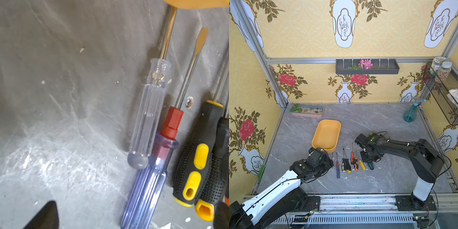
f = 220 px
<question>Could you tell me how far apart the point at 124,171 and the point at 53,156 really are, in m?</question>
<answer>The point at 124,171 and the point at 53,156 are 0.057m apart.</answer>
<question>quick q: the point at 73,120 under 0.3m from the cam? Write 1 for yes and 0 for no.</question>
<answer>1</answer>
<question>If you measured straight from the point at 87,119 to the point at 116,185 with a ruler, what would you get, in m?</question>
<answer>The actual distance between the point at 87,119 and the point at 116,185 is close to 0.058m.</answer>
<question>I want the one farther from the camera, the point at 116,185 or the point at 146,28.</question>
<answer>Between the point at 116,185 and the point at 146,28, the more distant from the lens is the point at 116,185.</answer>
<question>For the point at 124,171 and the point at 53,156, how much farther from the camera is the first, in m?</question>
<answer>Taking the point at 53,156 as the reference, the point at 124,171 is farther away by 0.027m.</answer>
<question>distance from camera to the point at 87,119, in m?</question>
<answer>The camera is separated from the point at 87,119 by 0.154m.</answer>
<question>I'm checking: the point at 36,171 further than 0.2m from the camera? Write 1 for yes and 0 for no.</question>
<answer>0</answer>
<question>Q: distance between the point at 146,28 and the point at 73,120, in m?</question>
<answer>Taking depth into account, the point at 146,28 and the point at 73,120 are 0.080m apart.</answer>
